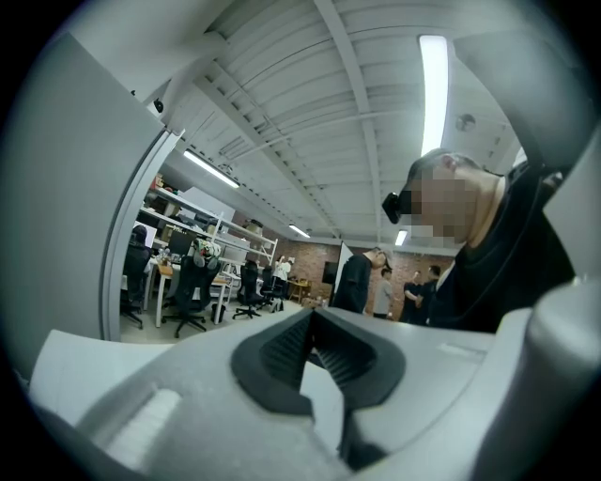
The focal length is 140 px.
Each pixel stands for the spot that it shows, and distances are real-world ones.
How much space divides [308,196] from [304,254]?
2.701 m

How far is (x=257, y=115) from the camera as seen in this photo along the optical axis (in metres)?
1.380

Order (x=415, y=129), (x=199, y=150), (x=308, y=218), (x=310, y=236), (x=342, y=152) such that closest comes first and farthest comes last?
(x=415, y=129)
(x=342, y=152)
(x=199, y=150)
(x=308, y=218)
(x=310, y=236)

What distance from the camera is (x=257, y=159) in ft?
7.261

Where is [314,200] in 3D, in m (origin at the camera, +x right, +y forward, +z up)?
(0.251, 3.214, 0.877)

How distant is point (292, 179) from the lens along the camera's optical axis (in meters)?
2.486

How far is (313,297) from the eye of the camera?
15.184 ft

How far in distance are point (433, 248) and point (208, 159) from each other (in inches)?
249.92

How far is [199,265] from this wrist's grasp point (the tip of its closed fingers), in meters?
1.626

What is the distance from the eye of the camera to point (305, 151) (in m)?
1.880

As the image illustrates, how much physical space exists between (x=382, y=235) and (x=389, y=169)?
2839 millimetres

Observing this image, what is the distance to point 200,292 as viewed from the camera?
1.397m

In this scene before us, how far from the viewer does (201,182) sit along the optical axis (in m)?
2.610

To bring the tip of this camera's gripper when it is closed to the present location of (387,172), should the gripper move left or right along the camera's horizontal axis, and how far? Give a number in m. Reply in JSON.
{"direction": "right", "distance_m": 1.245}

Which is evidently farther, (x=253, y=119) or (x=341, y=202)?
(x=341, y=202)

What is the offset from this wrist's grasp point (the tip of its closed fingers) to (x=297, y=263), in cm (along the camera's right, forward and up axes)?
(-23.6, 514.1, -89.8)

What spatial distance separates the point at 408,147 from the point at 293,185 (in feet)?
6.285

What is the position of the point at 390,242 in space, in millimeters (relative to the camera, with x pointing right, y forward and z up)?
(2941, 4358, -156)

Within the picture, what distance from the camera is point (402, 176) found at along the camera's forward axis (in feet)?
5.829

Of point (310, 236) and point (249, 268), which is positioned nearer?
point (249, 268)

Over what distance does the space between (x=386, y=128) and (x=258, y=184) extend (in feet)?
8.844

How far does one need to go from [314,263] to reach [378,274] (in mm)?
2220

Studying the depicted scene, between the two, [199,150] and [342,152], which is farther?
[199,150]

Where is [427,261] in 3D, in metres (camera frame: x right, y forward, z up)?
(3.812, 3.488, -0.719)

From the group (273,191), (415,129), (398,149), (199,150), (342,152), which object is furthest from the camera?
(273,191)

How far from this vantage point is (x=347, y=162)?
6.174 ft

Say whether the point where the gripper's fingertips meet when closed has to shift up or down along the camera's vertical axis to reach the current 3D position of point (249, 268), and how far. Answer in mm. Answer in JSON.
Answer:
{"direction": "down", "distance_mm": 474}
